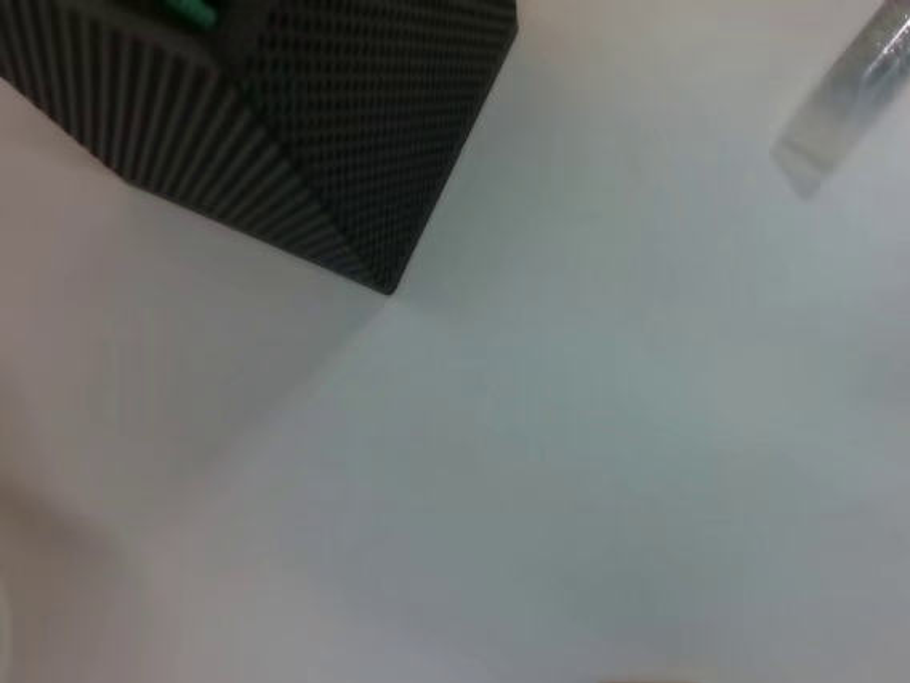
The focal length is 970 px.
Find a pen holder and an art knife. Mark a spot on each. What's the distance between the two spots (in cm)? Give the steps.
Pen holder: pixel (274, 130), depth ≈ 13.6 cm
Art knife: pixel (873, 72), depth ≈ 21.8 cm
Difference in the image plane ≈ 11.9 cm
Depth difference = 21.8 − 13.6 = 8.2 cm
Straight-line distance = √(difference in the image plane² + depth difference²) = √(11.9² + 8.2²) = 14.5 cm
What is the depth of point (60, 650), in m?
0.21
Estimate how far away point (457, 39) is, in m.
0.19
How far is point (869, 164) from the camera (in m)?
0.22
